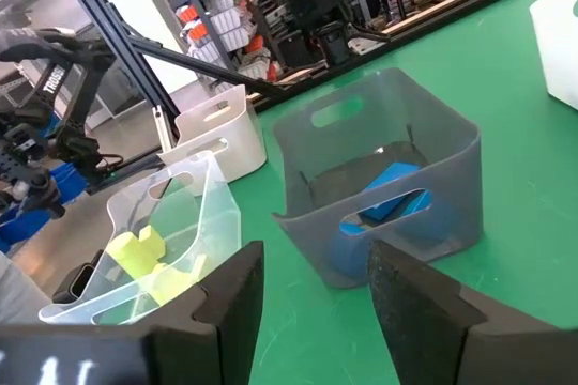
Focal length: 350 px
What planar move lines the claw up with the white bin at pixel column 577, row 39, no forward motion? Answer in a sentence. Lining up the fingers on the white bin at pixel column 577, row 39 means moving them 21.4 cm right and 7.5 cm up.
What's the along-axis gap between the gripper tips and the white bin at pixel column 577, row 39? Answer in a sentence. The forward offset of the white bin at pixel column 577, row 39 from the gripper's fingertips along the tool axis is 19.0 cm.
